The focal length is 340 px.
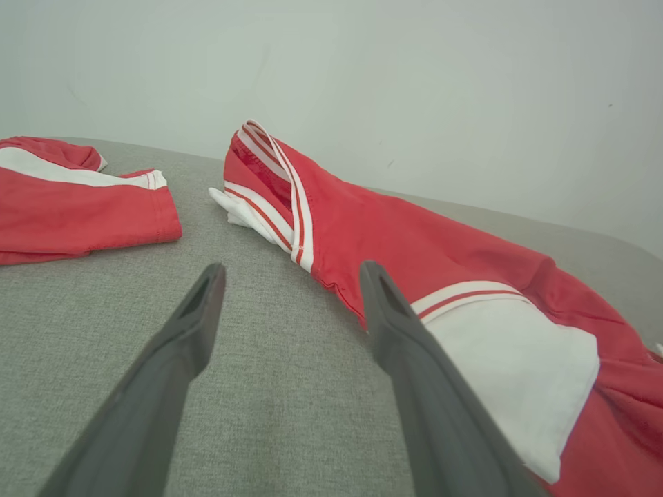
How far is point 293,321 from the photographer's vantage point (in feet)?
0.76

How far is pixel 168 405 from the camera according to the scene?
64 millimetres

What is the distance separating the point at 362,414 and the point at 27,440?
175mm

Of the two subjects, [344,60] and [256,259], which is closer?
[256,259]

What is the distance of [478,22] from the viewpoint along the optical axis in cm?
58.7

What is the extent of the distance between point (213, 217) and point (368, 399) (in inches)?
8.23

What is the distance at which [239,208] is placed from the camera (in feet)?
0.91

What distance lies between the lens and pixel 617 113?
70.6 centimetres

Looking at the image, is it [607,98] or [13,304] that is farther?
[607,98]

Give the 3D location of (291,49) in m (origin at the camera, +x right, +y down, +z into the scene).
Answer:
(-0.067, -0.332, 0.559)

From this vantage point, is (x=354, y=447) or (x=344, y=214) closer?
(x=354, y=447)

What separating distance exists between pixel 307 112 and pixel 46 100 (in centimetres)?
46.3

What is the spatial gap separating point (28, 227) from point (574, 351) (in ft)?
1.29

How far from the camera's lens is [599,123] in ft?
2.33

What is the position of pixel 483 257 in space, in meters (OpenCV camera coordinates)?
(0.129, 0.008, 0.300)

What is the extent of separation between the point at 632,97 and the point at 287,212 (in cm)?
79.0

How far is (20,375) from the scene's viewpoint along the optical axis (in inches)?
5.97

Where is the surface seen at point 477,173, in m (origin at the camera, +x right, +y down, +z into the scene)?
(0.297, -0.153, 0.725)

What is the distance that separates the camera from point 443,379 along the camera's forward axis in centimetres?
6.9

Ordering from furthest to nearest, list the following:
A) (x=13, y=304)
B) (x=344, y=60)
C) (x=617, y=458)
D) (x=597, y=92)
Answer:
1. (x=597, y=92)
2. (x=344, y=60)
3. (x=617, y=458)
4. (x=13, y=304)

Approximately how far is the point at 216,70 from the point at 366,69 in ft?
0.84

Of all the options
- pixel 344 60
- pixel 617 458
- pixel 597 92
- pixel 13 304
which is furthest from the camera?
pixel 597 92

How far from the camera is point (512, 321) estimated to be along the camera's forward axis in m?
0.25
